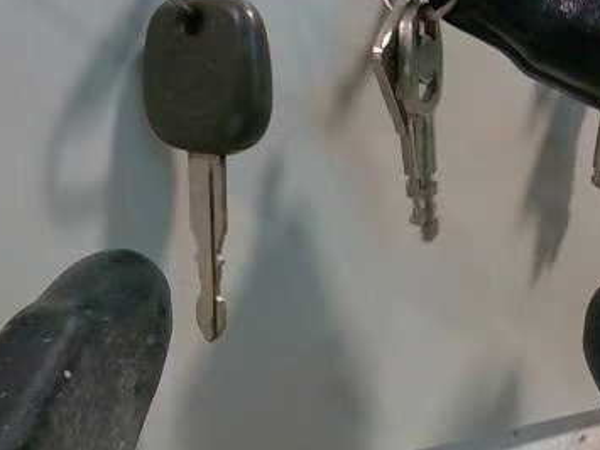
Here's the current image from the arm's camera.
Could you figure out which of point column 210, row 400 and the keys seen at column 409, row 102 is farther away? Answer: I think point column 210, row 400.
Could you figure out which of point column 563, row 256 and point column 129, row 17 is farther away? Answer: I think point column 563, row 256.
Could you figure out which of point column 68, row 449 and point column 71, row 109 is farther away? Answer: I think point column 71, row 109.
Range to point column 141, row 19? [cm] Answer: Close to 15.4 centimetres.
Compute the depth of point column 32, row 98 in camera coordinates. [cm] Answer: I'd estimate 15.3 centimetres.
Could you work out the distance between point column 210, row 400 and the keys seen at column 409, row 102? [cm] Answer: Roughly 9.7 centimetres in a straight line.
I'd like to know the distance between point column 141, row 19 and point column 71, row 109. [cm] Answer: roughly 2.5 centimetres
